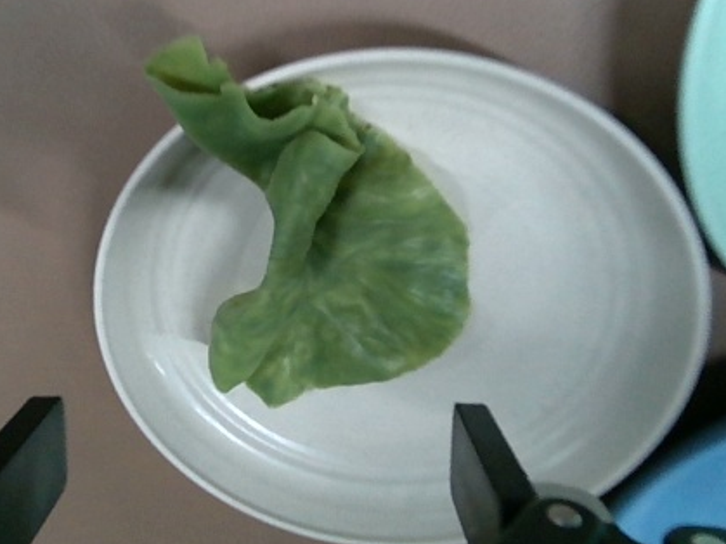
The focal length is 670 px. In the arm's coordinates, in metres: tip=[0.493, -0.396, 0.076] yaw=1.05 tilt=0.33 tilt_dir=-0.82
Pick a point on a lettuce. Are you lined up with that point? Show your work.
Lettuce: pixel (340, 262)
Going straight down, the gripper lands at: (290, 287)
Offset right in the image ≈ 0.016 m
Offset up in the image ≈ 0.009 m
Image right, in the arm's axes = (cos(yaw), sin(yaw)) = (cos(1.05), sin(1.05)) = (0.498, 0.867)
Image up, in the arm's axes = (-sin(yaw), cos(yaw)) = (-0.867, 0.498)
Move = offset right × image right + offset up × image up = 0.016 × (0.498, 0.867) + 0.009 × (-0.867, 0.498) = (0.000, 0.018) m
New position = tip + move = (0.493, -0.396) + (0.000, 0.018) = (0.493, -0.378) m
Length of the move = √(0.000² + 0.018²) = 0.018 m
Lined up (within 0.02 m)? 0.018 < 0.02, so yes
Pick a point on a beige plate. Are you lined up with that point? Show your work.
Beige plate: pixel (574, 333)
Going straight down, the gripper lands at: (290, 287)
Offset right in the image ≈ 0.097 m
Offset up in the image ≈ -0.019 m
Image right, in the arm's axes = (cos(yaw), sin(yaw)) = (cos(1.05), sin(1.05)) = (0.498, 0.867)
Image up, in the arm's axes = (-sin(yaw), cos(yaw)) = (-0.867, 0.498)
Move = offset right × image right + offset up × image up = 0.097 × (0.498, 0.867) + (-0.019) × (-0.867, 0.498) = (0.065, 0.075) m
New position = tip + move = (0.493, -0.396) + (0.065, 0.075) = (0.558, -0.321) m
Length of the move = √(0.065² + 0.075²) = 0.099 m
Lined up (within 0.02 m)? 0.099 ≥ 0.02, so no
